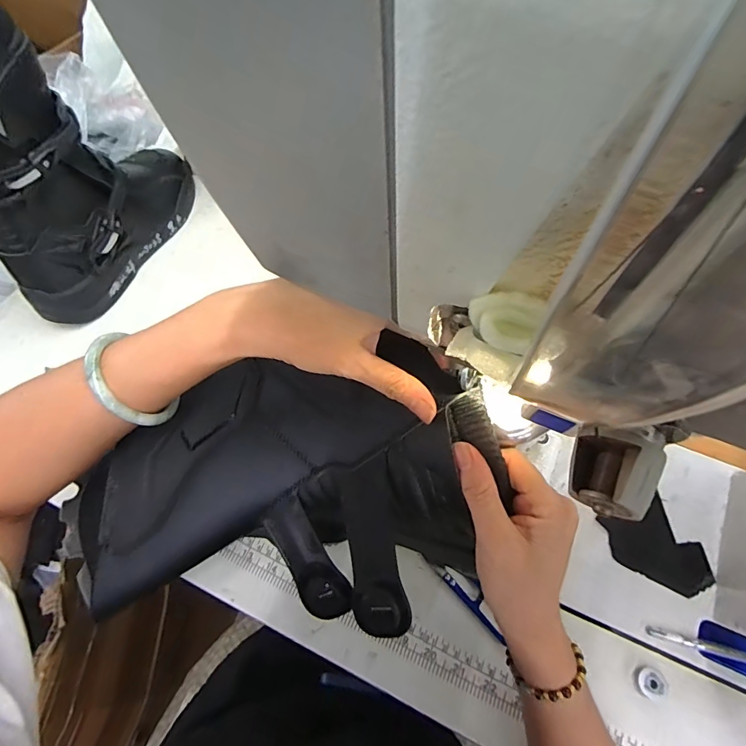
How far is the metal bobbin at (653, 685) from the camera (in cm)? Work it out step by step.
Endpoints: (651, 667), (651, 700)
Actual size ~ 2.6 cm
Apparent size = 700 - 667 = 33 px
Focal length ~ 430 px
Depth = focal length * actual size / apparent size = 430 * 2.6 / 33 = 33.9 cm
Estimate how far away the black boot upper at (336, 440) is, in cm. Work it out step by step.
Endpoints: (81, 482), (510, 482)
Actual size ~ 27.9 cm
Apparent size = 510 - 81 = 429 px
Depth = focal length * actual size / apparent size = 430 * 27.9 / 429 = 28.0 cm
